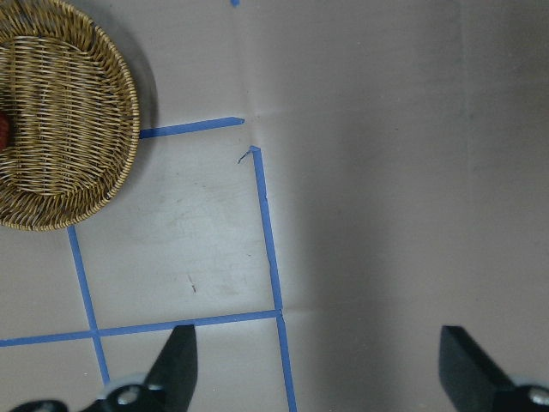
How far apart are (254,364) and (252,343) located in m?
0.029

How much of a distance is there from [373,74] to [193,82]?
0.644 ft

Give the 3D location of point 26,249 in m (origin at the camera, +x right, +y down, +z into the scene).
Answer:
(-0.312, 0.053, 0.486)

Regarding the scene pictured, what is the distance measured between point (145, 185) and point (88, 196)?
6.2cm

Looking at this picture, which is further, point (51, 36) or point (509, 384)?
point (51, 36)

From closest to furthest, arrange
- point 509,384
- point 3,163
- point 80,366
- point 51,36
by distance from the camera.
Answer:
point 509,384, point 51,36, point 3,163, point 80,366

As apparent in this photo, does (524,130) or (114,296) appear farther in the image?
(114,296)

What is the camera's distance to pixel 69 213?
446 millimetres

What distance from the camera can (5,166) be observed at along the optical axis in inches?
17.96

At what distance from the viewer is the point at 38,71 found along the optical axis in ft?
1.432

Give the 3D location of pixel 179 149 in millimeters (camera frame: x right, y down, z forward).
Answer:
(-116, -63, 455)

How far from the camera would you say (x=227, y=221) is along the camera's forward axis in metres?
0.471

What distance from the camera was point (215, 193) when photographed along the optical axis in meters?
0.464

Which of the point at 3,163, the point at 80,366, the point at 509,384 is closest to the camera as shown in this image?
the point at 509,384

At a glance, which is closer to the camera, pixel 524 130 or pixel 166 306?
pixel 524 130

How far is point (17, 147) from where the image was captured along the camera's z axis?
452 mm

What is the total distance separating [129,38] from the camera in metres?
0.432

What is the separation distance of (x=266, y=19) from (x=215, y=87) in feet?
0.295

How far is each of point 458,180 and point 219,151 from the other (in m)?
0.272

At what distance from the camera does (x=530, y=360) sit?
0.491m

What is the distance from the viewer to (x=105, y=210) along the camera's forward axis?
0.473 meters

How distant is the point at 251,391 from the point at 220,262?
179mm

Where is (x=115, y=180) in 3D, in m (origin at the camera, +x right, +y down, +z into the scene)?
(-0.180, -0.027, 0.433)
